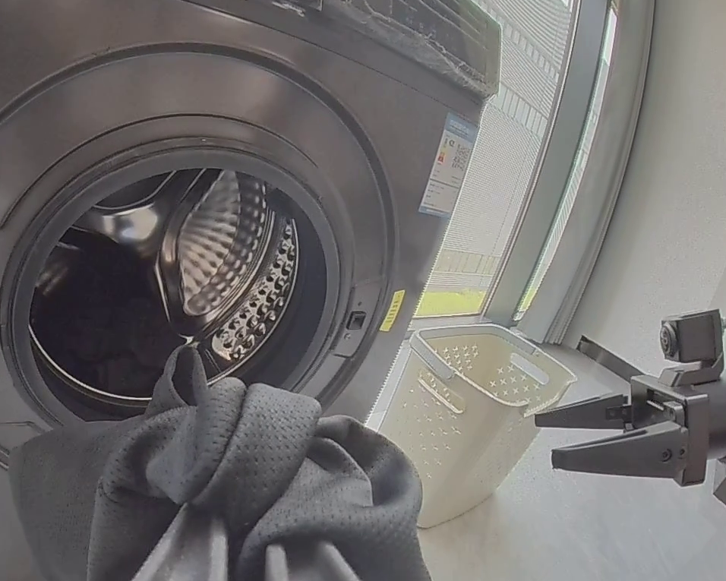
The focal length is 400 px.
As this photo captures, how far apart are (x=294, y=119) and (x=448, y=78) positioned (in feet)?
0.577

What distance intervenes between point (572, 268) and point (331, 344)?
195.4cm

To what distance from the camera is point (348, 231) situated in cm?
38.3

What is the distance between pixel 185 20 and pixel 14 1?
0.107 metres

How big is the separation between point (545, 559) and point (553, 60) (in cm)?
185.4

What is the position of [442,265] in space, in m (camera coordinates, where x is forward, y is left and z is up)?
(1.672, -0.327, 0.101)

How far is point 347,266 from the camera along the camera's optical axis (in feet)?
1.330

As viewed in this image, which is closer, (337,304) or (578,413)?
(578,413)

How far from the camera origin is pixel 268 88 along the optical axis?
0.263 metres

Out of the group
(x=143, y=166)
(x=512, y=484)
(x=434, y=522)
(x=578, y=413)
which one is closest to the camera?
(x=143, y=166)

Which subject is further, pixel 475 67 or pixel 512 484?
pixel 512 484

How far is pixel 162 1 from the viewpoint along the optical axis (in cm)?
18.5

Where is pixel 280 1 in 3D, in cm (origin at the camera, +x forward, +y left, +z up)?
(23.2, 4.5, 20.1)

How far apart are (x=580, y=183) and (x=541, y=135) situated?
1.072ft

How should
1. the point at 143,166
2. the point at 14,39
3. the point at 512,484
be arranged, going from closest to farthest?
the point at 14,39
the point at 143,166
the point at 512,484

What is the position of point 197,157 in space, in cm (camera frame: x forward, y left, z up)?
(25.2, 11.2, 9.5)

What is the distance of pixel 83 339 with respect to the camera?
0.372 metres

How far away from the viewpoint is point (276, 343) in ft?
1.479

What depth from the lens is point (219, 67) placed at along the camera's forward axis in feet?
0.759

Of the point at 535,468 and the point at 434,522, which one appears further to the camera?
the point at 535,468

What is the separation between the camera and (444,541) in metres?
0.762

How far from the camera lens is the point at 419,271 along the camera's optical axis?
47.9cm

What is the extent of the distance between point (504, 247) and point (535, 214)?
22.1 cm
